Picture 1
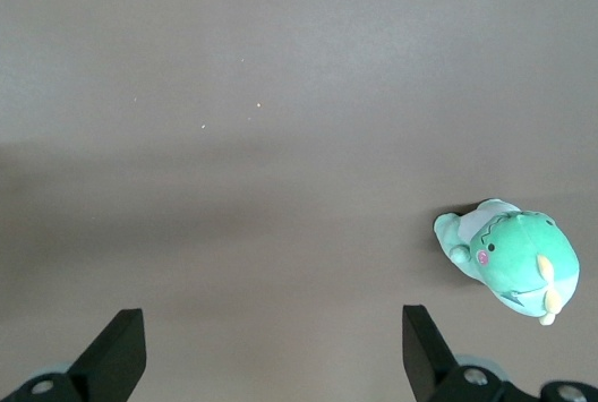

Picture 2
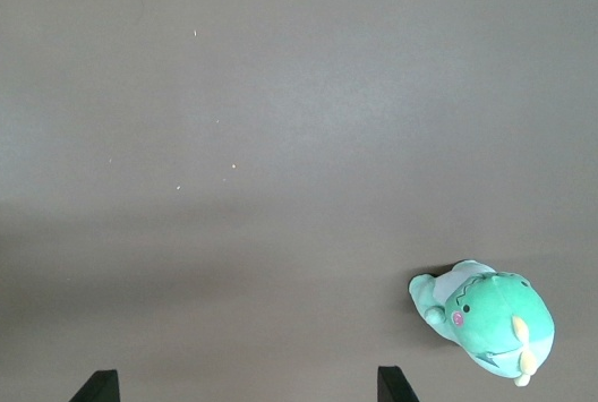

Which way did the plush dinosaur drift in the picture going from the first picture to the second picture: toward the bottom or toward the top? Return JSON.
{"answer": "toward the bottom"}

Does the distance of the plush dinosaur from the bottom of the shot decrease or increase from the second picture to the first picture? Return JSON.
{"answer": "increase"}

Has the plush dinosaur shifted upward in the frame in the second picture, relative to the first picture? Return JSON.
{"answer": "no"}

